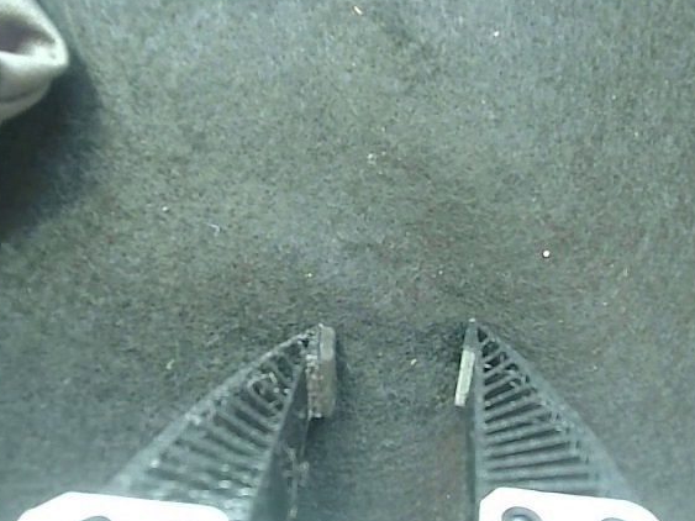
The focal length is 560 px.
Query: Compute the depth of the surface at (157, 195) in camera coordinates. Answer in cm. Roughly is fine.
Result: Close to 14 cm.
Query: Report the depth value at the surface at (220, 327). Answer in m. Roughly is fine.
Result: It's about 0.14 m away.
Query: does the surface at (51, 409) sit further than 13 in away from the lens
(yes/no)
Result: No
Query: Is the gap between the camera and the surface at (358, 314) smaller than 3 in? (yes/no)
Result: No
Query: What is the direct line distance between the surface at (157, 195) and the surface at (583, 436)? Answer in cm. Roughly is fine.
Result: Just about 11 cm.
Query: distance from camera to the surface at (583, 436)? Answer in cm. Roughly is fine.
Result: Estimated at 10 cm.
